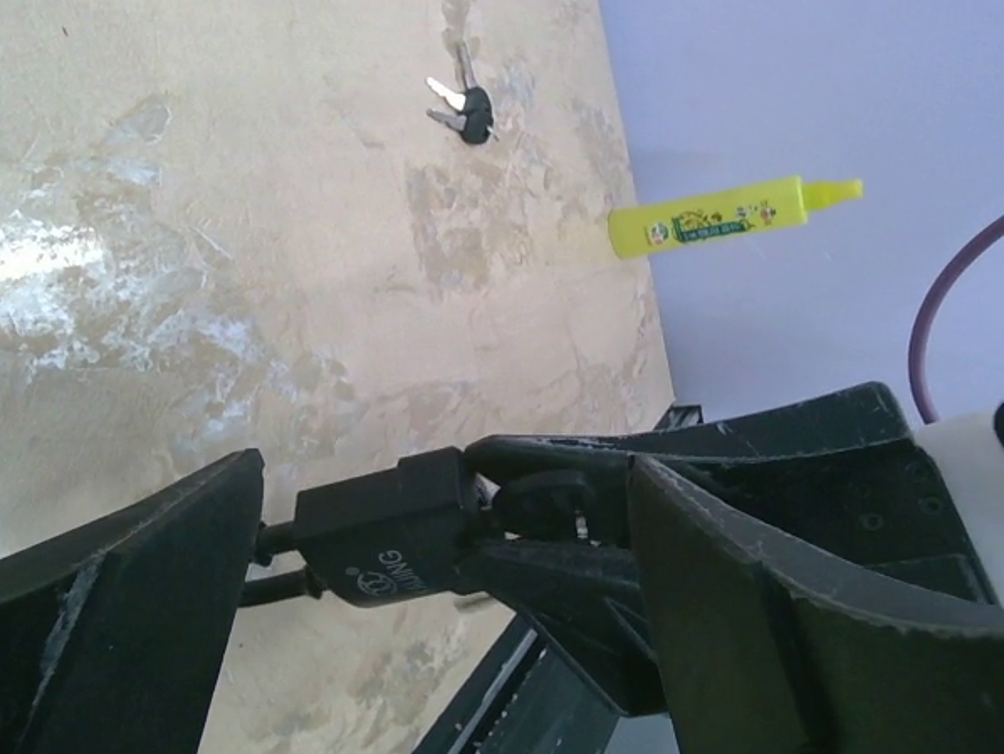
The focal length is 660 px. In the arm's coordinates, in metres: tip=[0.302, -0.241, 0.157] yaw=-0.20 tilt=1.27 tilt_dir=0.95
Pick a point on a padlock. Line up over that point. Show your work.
Padlock: at (383, 533)
Going straight down, the gripper lands at: (122, 481)
Gap right in the picture: about 0.008 m
Gap up in the picture: about -0.015 m
Picture right, in the arm's axes = (cos(yaw), sin(yaw)) = (cos(-0.20), sin(-0.20)) = (0.980, -0.199)
Picture up, in the arm's axes = (-sin(yaw), cos(yaw)) = (0.199, 0.980)
Move = gap right * picture right + gap up * picture up = 0.008 * (0.980, -0.199) + (-0.015) * (0.199, 0.980) = (0.005, -0.016) m
New position = tip + move = (0.302, -0.241) + (0.005, -0.016) = (0.307, -0.257) m
Distance to move = sqrt(0.005^2 + (-0.016)^2) = 0.017 m
Already lined up (within 0.02 m)? 0.017 < 0.02, so yes
